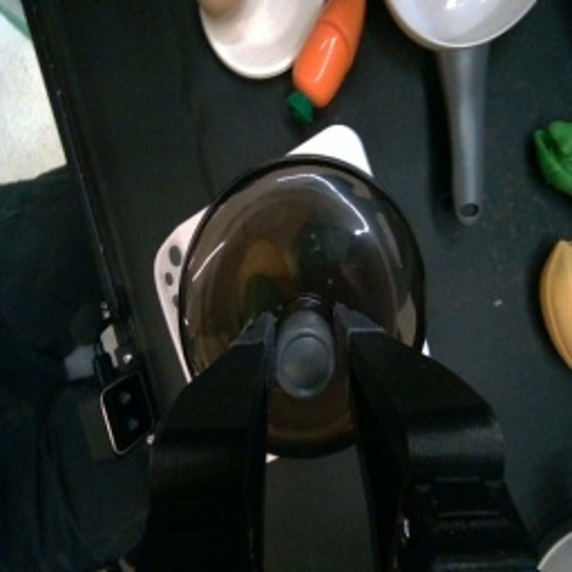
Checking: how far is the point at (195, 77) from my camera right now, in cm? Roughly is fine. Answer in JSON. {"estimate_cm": 32}
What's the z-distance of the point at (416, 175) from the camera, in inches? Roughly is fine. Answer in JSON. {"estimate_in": 11}
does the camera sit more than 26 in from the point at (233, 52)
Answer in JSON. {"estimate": false}
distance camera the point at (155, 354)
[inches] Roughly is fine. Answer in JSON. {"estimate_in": 14}
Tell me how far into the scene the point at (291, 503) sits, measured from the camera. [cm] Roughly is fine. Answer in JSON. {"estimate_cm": 34}
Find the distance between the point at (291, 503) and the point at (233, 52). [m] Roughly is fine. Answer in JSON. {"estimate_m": 0.32}
